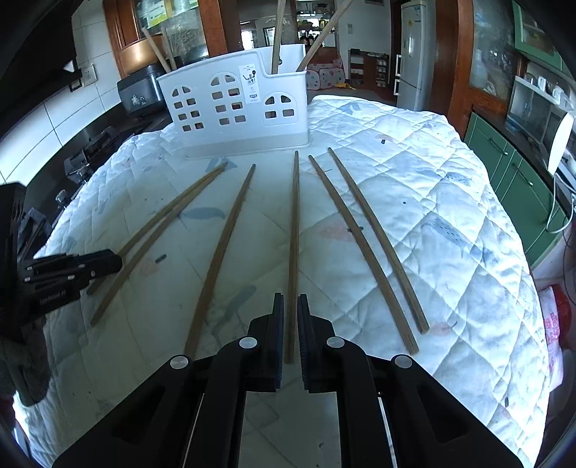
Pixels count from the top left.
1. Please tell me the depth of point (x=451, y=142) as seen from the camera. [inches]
10.4
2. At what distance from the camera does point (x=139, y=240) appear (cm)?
20.6
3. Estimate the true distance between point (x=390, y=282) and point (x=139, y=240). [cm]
24.8
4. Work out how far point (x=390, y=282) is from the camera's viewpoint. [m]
0.152
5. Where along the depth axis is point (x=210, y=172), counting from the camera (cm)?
26.6
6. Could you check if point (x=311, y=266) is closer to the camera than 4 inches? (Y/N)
N
